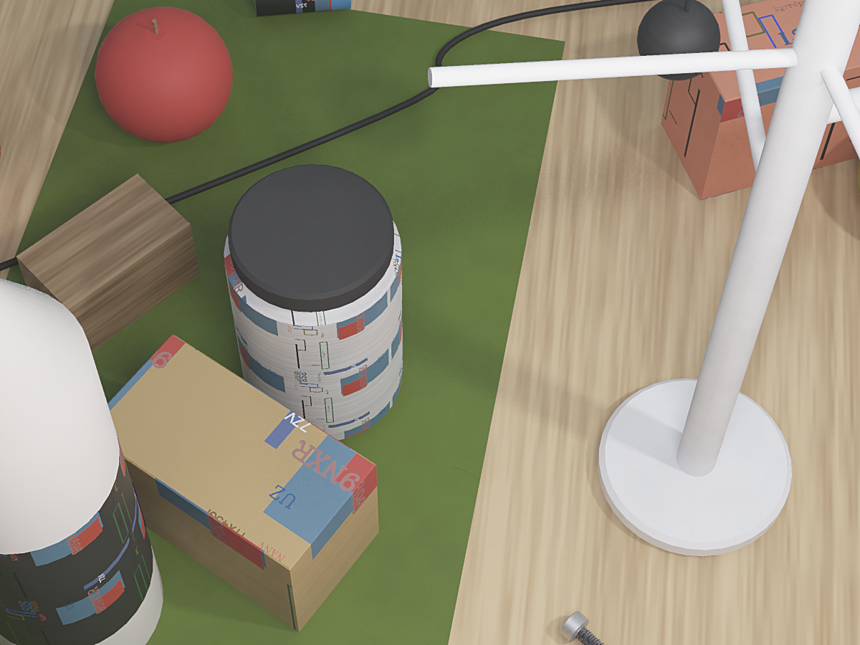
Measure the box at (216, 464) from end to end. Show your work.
Actual size ≈ 15.0 cm
Opposite edges: (115, 395), (355, 560)
Size in the image = √((355 - 115)² + (560 - 395)²) = 291 px
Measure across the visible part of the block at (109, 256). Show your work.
Actual size ≈ 6.8 cm
Opposite edges: (78, 213), (148, 310)
Size in the image = √((148 - 78)² + (310 - 213)²) = 120 px
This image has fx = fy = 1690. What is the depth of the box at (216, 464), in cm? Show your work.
Distance from the camera = focal length · actual size / size in the image = 1690 · 15.0 / 291 = 87.1 cm
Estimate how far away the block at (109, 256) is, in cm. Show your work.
Distance from the camera = focal length · actual size / size in the image = 1690 · 6.8 / 120 = 95.8 cm
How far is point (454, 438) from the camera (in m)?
0.93
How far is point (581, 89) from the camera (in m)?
1.07
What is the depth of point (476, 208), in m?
1.01
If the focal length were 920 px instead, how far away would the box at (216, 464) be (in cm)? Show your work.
Distance from the camera = focal length · actual size / size in the image = 920 · 15.0 / 291 = 47.4 cm
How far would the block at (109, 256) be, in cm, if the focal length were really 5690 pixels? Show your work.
Distance from the camera = focal length · actual size / size in the image = 5690 · 6.8 / 120 = 322.4 cm
